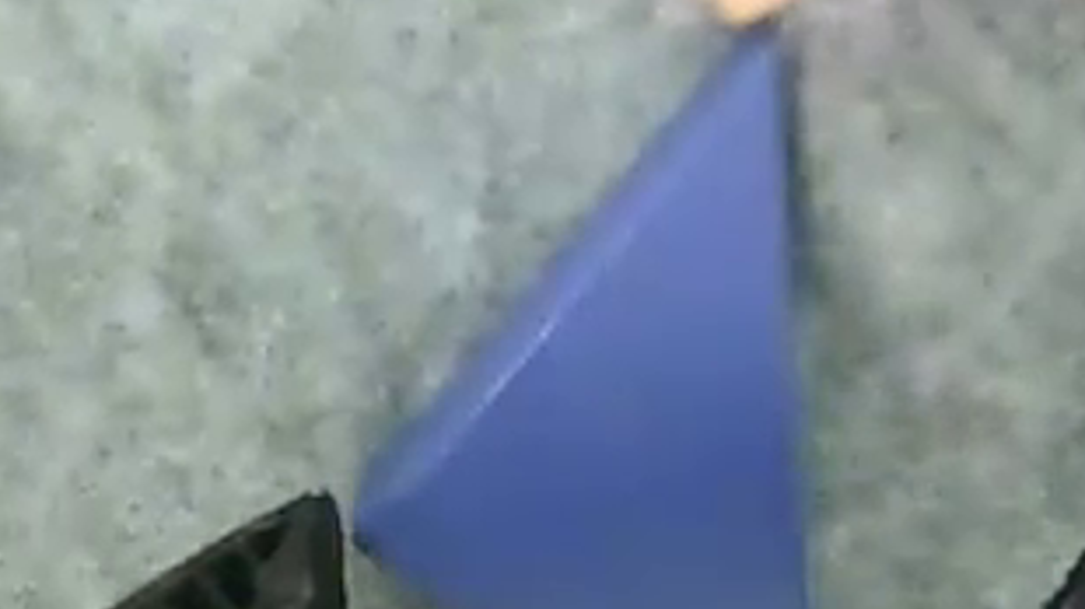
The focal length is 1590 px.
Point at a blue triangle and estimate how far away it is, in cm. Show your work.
Pixel: (596, 498)
Edges: (379, 453), (795, 435)
Size in the image = sqrt((795 - 379)^2 + (453 - 435)^2) = 416 px
Actual size ≈ 3.1 cm
Depth = focal length * actual size / size in the image = 1590 * 3.1 / 416 = 11.8 cm
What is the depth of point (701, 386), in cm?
11.3
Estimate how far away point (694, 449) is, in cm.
11.4
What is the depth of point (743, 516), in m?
0.12
